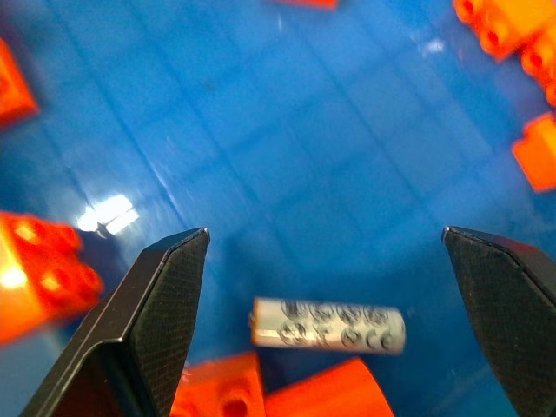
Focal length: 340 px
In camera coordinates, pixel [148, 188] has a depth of 127 millimeters.
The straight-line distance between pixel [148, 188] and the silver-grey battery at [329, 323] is 80 millimeters.
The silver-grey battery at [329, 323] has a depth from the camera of 107 millimeters.
